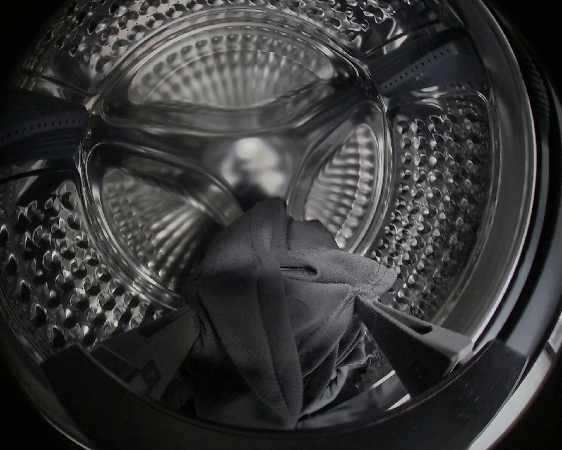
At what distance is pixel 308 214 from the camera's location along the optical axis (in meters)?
0.20

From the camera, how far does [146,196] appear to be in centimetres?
14.5

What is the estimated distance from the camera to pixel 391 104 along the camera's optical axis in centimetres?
17.6

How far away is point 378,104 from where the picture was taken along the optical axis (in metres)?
0.18

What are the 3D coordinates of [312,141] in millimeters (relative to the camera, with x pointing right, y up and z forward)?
(40, 101, 170)

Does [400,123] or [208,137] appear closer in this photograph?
[208,137]

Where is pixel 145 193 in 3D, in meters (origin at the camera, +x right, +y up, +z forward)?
(-0.161, 0.038, 0.144)

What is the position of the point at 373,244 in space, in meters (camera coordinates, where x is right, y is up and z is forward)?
(0.178, -0.038, 0.262)

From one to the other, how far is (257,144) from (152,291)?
0.27 metres

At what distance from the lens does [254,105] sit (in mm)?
139

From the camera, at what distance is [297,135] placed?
0.524 feet

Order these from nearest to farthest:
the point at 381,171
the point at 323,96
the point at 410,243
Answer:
the point at 323,96, the point at 410,243, the point at 381,171

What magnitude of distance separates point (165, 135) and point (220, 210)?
10.9 centimetres

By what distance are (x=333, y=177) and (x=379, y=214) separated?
0.13 m

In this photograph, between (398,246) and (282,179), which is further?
(398,246)

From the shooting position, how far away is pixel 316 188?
7.94 inches

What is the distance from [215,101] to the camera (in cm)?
12.9

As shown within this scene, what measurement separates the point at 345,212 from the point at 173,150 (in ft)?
0.88

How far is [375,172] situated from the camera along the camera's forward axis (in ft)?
0.84

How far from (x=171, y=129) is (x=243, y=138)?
0.272 feet

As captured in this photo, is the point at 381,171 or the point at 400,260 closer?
the point at 400,260

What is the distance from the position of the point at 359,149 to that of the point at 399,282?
224 mm

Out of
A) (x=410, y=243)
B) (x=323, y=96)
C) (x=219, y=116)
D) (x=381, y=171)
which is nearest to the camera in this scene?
(x=219, y=116)
